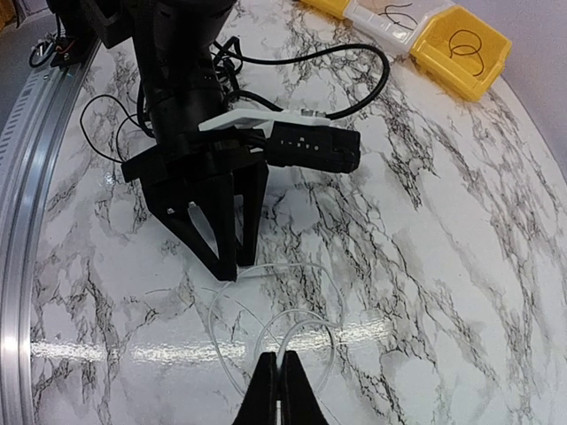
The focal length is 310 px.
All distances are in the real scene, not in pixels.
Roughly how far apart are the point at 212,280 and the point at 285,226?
7.9 cm

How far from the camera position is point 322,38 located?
40.5 centimetres

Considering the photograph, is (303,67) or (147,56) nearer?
(147,56)

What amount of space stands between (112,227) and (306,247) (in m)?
0.177

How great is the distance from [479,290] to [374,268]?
0.390 ft

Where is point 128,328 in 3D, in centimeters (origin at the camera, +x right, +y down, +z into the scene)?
(-12.0, 9.6, 21.7)

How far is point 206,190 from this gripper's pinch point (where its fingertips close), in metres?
0.114

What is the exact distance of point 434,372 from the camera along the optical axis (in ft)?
0.702

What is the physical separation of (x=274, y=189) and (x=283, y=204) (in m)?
0.018

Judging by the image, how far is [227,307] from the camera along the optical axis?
232 millimetres

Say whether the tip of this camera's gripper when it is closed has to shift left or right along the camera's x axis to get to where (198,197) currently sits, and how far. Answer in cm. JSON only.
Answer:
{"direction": "left", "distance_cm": 4.9}

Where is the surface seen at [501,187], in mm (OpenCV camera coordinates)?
(280, -28, 307)

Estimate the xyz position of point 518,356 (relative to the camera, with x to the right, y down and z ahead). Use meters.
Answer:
(0.247, 0.149, 0.218)

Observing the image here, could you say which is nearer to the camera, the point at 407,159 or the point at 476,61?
the point at 407,159

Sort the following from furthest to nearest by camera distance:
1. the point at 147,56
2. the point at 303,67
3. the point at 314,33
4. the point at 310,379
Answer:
the point at 314,33 > the point at 303,67 > the point at 310,379 > the point at 147,56

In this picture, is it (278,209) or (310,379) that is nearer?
(310,379)

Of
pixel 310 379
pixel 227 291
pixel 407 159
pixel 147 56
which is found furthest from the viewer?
pixel 407 159

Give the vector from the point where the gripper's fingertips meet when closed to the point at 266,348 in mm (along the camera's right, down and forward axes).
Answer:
(-9, 55, 126)

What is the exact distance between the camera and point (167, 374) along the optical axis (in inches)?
8.04

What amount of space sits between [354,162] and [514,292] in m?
0.252

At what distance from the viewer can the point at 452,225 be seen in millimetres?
278

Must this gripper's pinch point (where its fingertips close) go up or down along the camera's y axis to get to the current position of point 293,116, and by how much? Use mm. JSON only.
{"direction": "up", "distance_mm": 103}

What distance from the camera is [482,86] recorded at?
32.6 centimetres

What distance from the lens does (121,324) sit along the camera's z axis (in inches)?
8.57

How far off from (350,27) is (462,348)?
475 mm

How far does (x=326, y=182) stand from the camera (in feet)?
0.951

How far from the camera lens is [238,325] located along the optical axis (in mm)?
227
